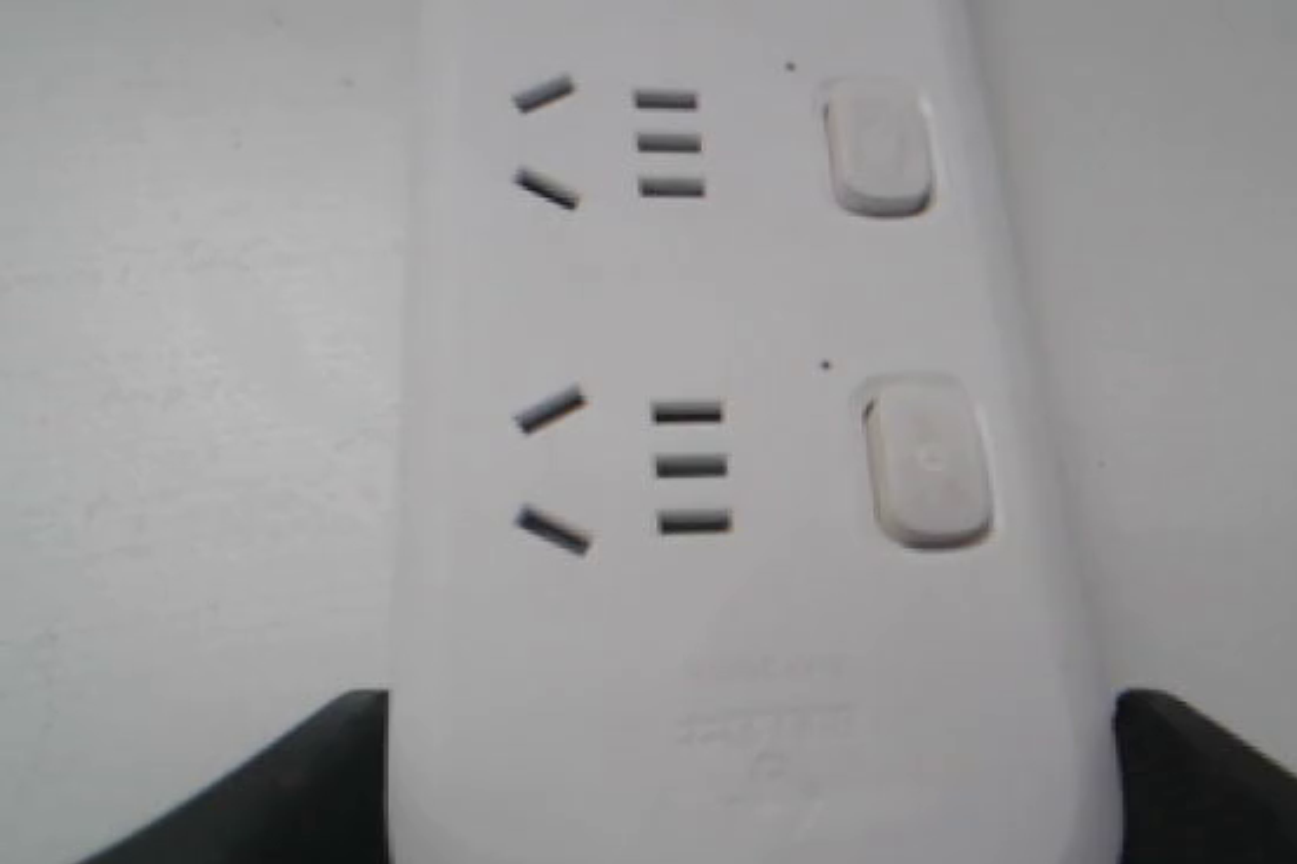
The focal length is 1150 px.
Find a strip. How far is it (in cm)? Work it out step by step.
Position in the image: (733, 592)
Edges: (403, 502), (1058, 502)
Apparent size = 1058 - 403 = 655 px
True size ≈ 7.1 cm
Distance = focal length * true size / apparent size = 1150 * 7.1 / 655 = 12.5 cm
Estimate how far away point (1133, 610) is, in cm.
15.3
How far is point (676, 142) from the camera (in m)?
0.139
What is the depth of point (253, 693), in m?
0.135
